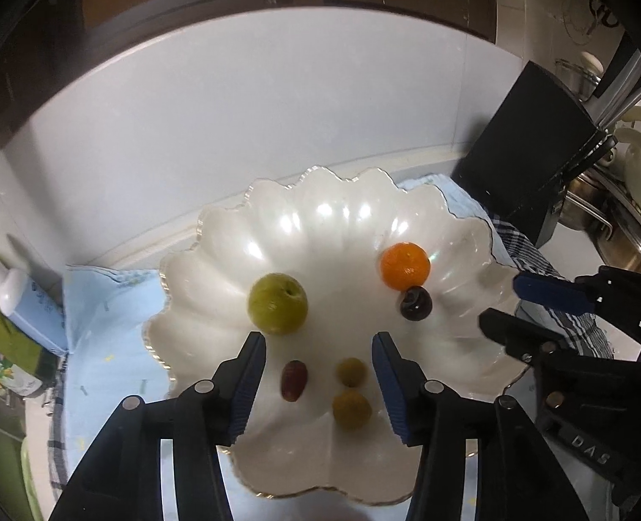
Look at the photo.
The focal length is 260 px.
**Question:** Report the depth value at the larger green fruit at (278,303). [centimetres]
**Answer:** 18.3cm

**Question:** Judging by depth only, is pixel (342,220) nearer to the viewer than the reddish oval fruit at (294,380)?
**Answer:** no

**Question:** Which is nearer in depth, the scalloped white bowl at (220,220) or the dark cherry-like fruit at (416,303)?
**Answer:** the dark cherry-like fruit

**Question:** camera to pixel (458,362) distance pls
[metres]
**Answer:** 0.168m

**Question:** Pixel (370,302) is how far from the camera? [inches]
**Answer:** 8.9in

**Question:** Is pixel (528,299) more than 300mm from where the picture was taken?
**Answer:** no

